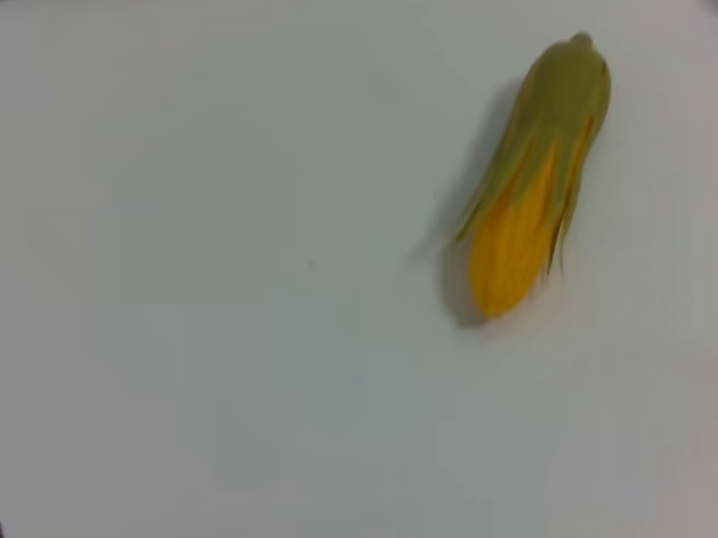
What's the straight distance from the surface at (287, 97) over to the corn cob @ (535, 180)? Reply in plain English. Approximately 7.7 in.
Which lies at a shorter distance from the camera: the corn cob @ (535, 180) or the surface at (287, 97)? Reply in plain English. Should be the corn cob @ (535, 180).
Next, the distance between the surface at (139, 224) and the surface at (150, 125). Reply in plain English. About 3.3 in apart.
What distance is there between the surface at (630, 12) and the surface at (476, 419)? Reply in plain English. Somewhere around 12.5 in.
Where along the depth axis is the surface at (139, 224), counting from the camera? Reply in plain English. Estimated at 19.7 in.
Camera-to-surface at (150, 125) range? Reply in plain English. Roughly 21.8 in.
